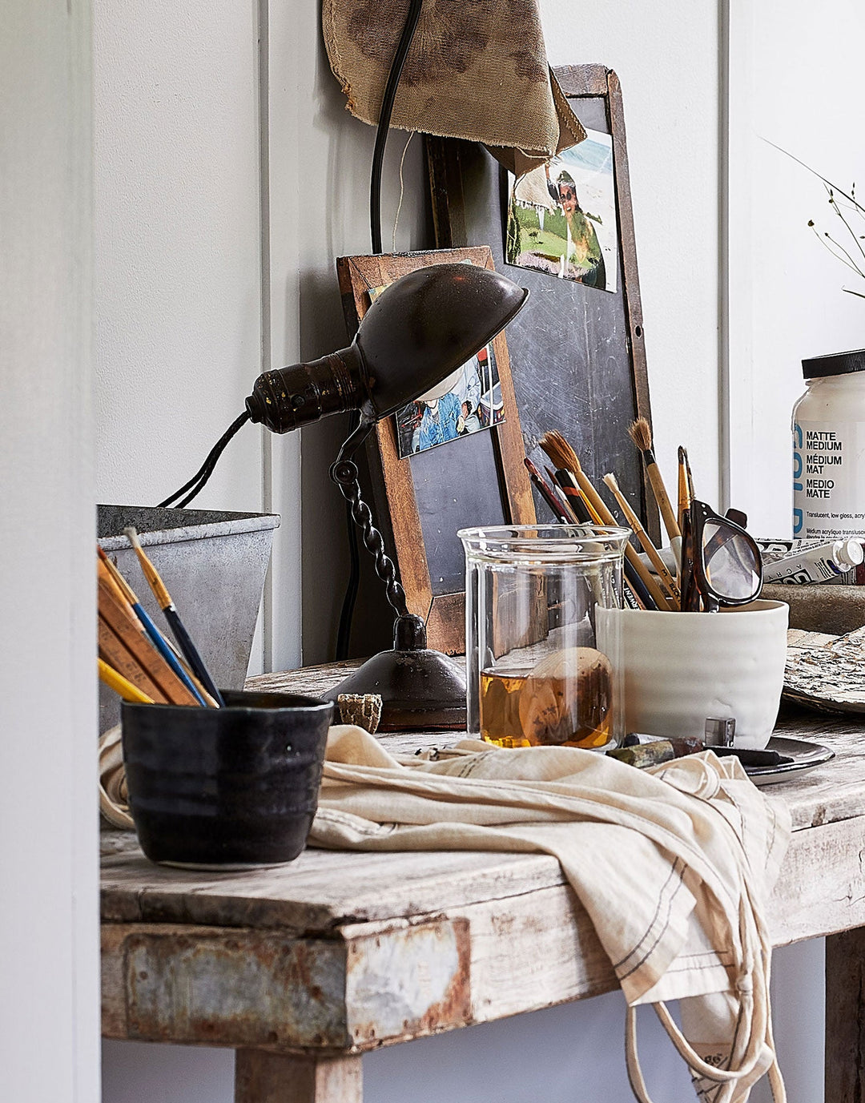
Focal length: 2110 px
Is the gap between the camera and the vintage desk lamp located at <379, 389> smaller than 0.86 m?
Answer: Nope.
So how far away from us is the small photograph located at <452, 404> in this picture in m?
Answer: Approx. 1.87 m.
Let me know the depth of the glass jar located at <544, 634>. In m, please.
Answer: Approx. 1.34 m.
Distance of the black ceramic cup located at <227, 778> from the lens in m?
Answer: Approx. 1.06 m.
Estimate the distance that separates the vintage desk lamp located at <379, 389> and the black ceramic cup located at <227, 778>. In m, please.
Answer: Approx. 0.52 m.
So how far away from us is the point at <621, 697> in this picture in m?
Answer: Approx. 1.36 m.
As seen in the photo, which lies farther from the camera: the point at <613, 679> or the point at <9, 154>?
Answer: The point at <613, 679>.
Given 2 m, is the point at <35, 299> nearer the camera than that?
Answer: Yep.
